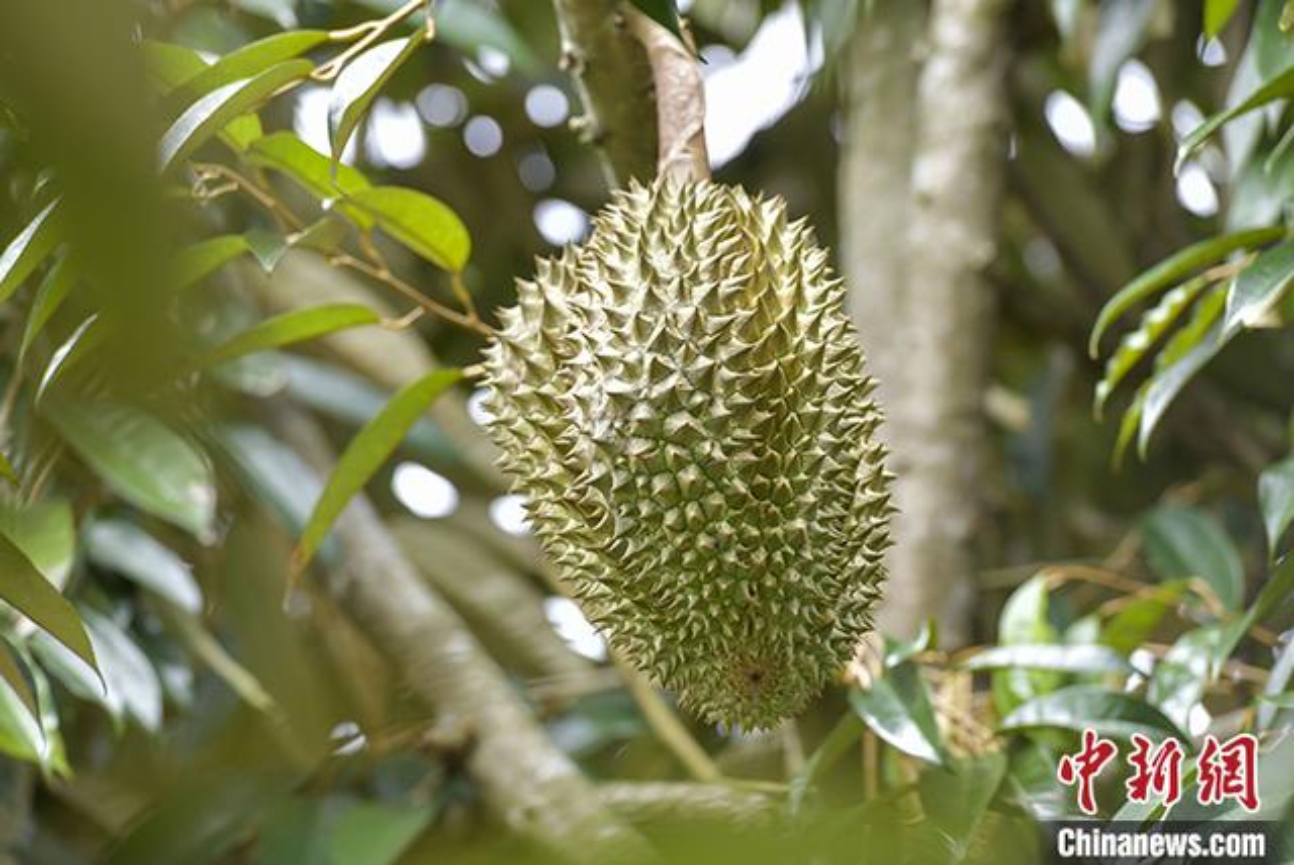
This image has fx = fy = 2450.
Let me know the depth of the durian fruit at pixel 698,443. (Unit: m)
Answer:
1.048
Please report the distance between the lens and the green leaf at pixel 368,457. (Unit: m)
Answer:
1.204
Checking: how far is point 825,332 from my camera right now? (Unit: m)
Answer:
1.085
what's the real distance point 660,609 to the durian fruit at pixel 698,443
(Unit: m)
Answer:
0.074
So how far away from us is point 660,609 in this picture? (Unit: m)
Answer:
1.059
Looking at this photo, is point 597,479 or point 269,486 farther from where the picture was taken?
Answer:
point 269,486
